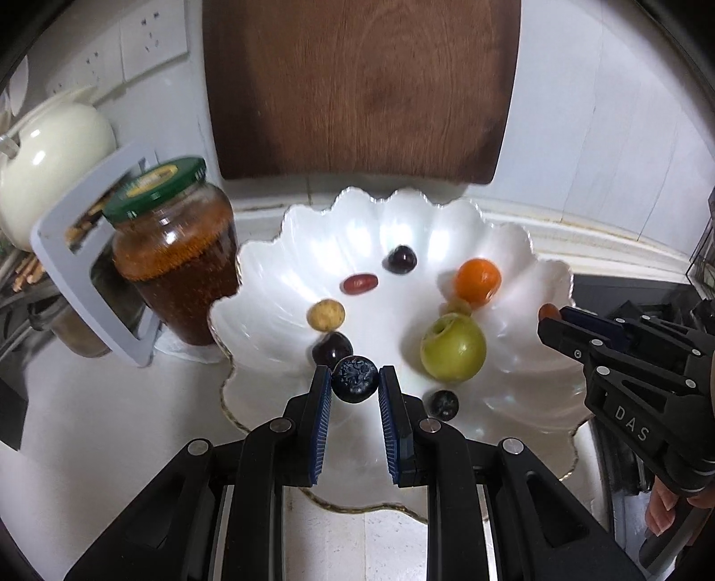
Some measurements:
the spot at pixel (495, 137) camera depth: 19.5 centimeters.
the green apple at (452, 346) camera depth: 16.6 centimeters.
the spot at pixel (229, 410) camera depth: 11.6 centimeters.
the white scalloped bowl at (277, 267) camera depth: 21.7 centimeters.
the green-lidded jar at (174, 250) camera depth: 14.6 centimeters.
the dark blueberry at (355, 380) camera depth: 11.8 centimeters.
